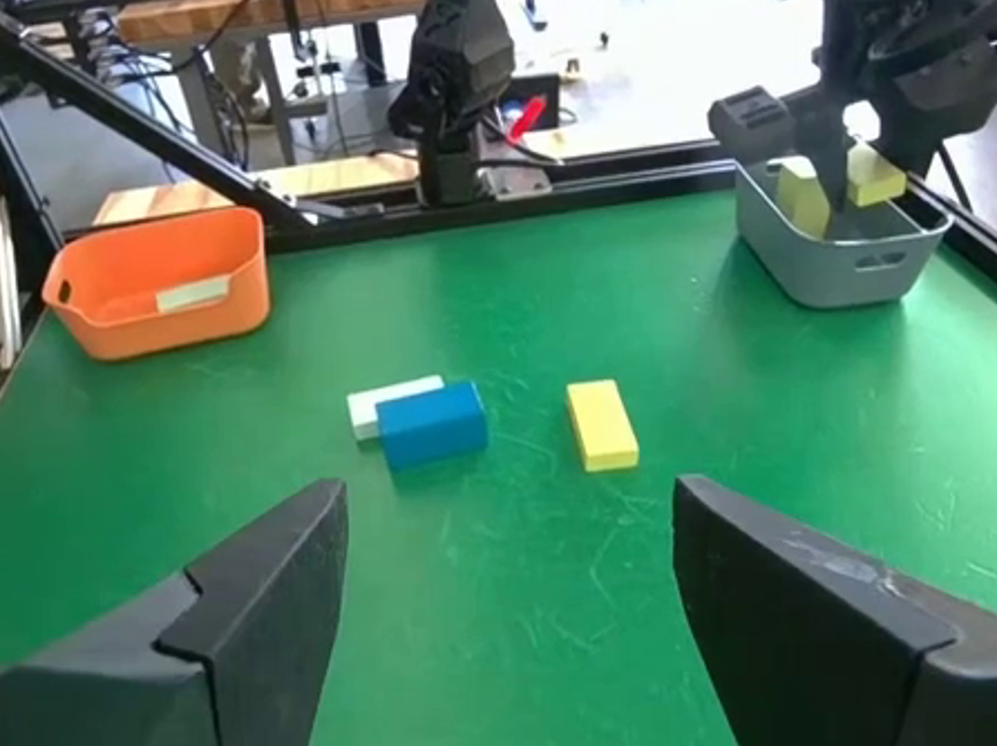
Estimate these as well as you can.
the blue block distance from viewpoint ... 0.41 m
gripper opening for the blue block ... 0.04 m
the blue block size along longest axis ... 0.06 m
